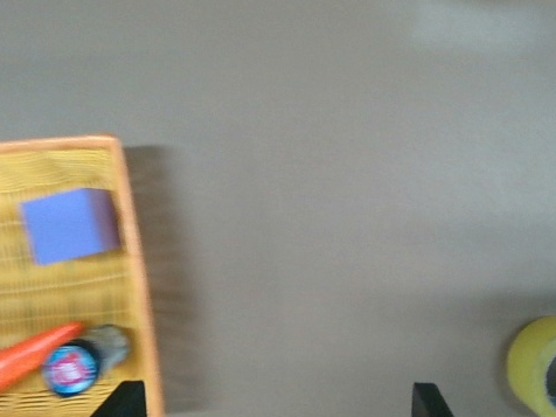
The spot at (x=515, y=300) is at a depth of 47.5 centimeters.
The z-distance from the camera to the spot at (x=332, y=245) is 48.1 centimeters.
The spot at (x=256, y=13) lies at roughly 48.6 centimeters from the camera.
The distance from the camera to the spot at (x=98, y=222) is 43.0 centimeters.
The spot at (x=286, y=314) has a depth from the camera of 48.1 centimeters.
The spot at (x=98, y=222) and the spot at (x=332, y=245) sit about 23.1 centimeters from each other.
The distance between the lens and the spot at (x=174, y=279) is 48.3 centimeters.
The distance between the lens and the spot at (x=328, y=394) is 47.9 centimeters.
